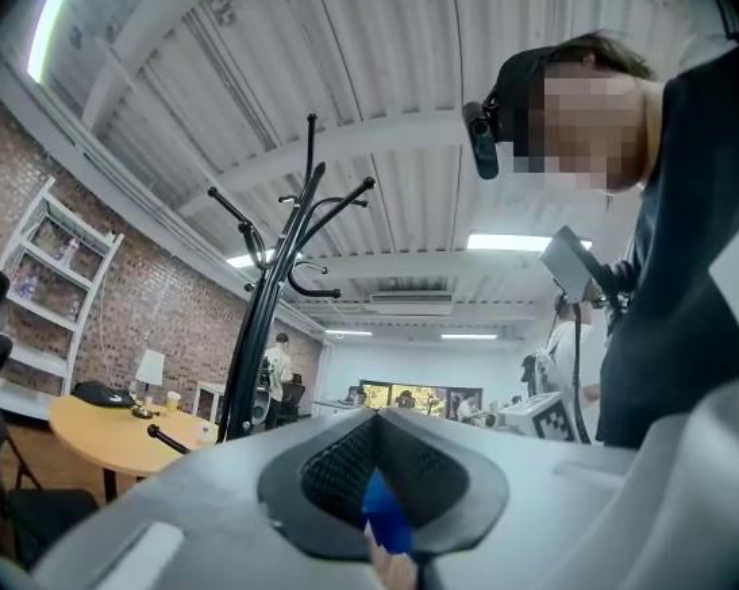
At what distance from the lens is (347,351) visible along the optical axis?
537.3 cm

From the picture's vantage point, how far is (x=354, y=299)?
439.5 cm

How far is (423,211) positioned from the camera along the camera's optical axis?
6.891ft

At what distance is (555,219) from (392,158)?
189.8 cm

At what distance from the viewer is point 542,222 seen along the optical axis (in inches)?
71.63

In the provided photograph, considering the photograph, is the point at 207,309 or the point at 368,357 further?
the point at 368,357

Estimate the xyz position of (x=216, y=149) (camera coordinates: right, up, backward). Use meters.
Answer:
(-1.489, 1.446, -1.508)

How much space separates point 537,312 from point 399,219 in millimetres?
3675

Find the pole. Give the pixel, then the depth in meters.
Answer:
(256, 346), 0.322 meters

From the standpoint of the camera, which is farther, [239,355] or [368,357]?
[368,357]

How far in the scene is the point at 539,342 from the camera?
3748mm

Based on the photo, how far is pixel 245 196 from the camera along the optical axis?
2.097 metres

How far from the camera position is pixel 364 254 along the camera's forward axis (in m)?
2.999

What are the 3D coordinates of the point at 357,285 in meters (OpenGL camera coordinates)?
(-0.230, 0.180, -3.867)

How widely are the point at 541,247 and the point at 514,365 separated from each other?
13.543 ft

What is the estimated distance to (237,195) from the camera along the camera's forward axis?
2.072 meters

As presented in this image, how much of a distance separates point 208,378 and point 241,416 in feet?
12.042

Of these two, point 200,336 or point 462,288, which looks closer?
point 200,336
